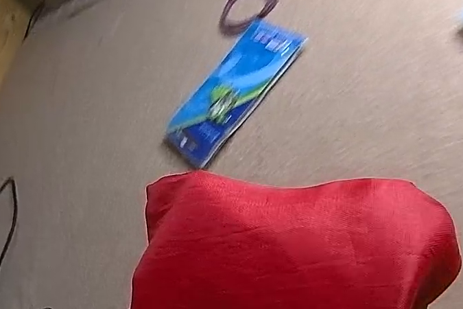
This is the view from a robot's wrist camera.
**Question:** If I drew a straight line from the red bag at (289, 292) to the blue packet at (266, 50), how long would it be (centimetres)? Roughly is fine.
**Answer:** Approximately 21 cm

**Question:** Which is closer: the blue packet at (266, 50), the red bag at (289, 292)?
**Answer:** The red bag

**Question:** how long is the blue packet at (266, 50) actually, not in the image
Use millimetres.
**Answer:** Approximately 113 mm

